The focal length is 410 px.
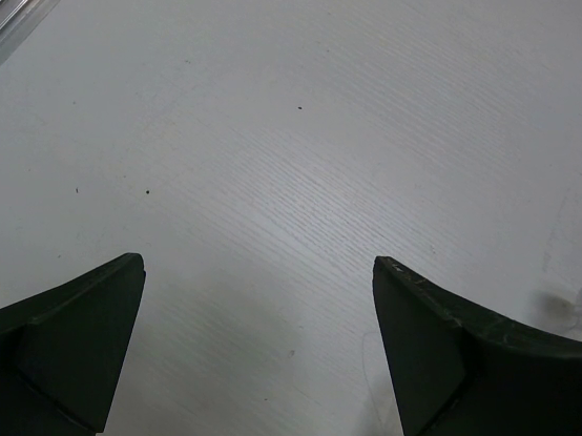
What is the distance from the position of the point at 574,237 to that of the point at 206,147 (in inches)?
10.36

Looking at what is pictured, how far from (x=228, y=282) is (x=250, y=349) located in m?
0.043

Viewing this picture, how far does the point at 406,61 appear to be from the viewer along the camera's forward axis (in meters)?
0.300

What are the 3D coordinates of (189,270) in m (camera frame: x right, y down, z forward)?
(-0.063, 0.032, 0.253)

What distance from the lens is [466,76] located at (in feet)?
1.002

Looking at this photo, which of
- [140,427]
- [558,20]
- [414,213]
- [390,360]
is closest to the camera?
[390,360]

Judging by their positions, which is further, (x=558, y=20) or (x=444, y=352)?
(x=558, y=20)

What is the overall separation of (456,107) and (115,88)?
0.236 m

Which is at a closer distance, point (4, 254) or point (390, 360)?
point (390, 360)

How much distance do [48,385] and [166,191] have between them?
0.181 m

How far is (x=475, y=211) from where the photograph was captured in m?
0.289

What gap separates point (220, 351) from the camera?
248 mm

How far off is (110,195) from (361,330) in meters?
0.179

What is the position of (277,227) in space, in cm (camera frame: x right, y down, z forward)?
(-0.9, 0.6, 26.6)

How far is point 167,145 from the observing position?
263 millimetres

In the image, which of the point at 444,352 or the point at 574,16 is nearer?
the point at 444,352

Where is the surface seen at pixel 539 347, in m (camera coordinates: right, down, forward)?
(0.041, 0.021, 0.070)

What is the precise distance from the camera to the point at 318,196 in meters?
0.273

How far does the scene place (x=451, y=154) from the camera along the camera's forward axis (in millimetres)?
293

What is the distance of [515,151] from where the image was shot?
0.989ft

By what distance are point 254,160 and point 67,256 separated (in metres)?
0.130

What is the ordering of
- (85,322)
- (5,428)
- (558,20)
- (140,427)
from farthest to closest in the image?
(558,20), (140,427), (85,322), (5,428)

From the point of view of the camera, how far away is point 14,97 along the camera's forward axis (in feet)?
0.828
